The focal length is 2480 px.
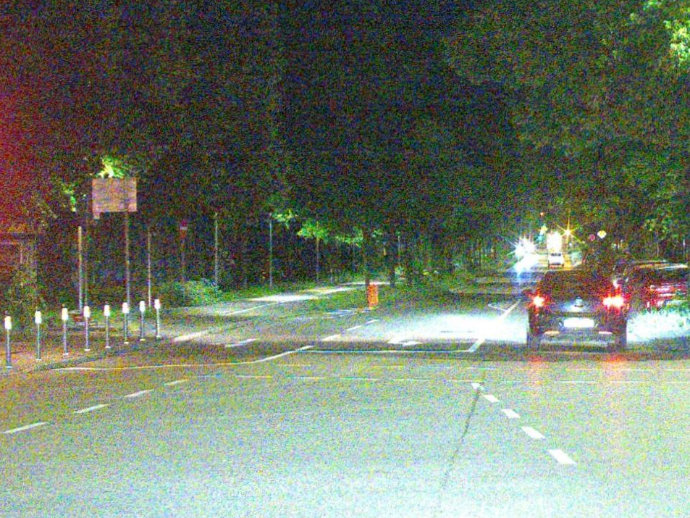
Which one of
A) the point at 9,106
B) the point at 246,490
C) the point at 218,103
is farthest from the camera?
the point at 218,103

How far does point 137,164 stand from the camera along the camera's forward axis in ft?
202

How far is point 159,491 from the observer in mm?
16293

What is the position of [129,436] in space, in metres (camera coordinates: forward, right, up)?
(21.24, -1.84, -1.50)

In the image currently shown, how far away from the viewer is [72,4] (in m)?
58.2

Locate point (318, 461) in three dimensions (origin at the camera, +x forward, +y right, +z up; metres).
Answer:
(18.94, -0.20, -1.53)

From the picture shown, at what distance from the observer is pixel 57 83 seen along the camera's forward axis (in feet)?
197

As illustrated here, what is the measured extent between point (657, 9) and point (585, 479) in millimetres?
24065

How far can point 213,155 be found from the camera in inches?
2653

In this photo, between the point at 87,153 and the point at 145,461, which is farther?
the point at 87,153

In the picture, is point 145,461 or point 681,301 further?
point 681,301

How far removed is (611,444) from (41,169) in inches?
1574

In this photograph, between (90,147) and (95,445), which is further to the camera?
(90,147)

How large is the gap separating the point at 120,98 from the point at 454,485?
146 feet

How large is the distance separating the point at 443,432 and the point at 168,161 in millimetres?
38482

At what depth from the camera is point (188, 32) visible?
202 ft

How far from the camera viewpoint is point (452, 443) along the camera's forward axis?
21.0 metres

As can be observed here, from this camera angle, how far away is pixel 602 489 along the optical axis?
16.6m

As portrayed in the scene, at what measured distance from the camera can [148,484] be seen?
16.8 m

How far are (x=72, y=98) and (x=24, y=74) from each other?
132 cm

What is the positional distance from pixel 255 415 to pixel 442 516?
9.88 m

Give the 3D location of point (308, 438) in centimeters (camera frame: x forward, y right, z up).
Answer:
(2158, -31, -155)

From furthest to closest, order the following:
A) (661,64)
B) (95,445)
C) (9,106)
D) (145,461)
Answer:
(9,106) > (661,64) > (95,445) > (145,461)
